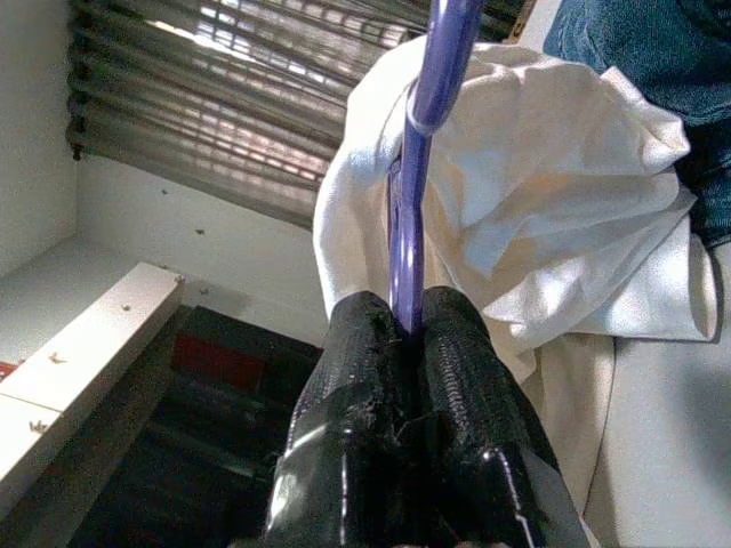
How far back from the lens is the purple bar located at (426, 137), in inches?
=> Approximately 2.9 inches.
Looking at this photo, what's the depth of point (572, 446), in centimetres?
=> Approximately 23.7 centimetres.
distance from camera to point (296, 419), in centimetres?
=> Approximately 6.5 centimetres.
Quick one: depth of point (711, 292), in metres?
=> Approximately 0.198 metres.
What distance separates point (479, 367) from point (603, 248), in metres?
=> Approximately 0.179 metres.
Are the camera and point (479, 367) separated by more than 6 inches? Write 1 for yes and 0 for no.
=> 0
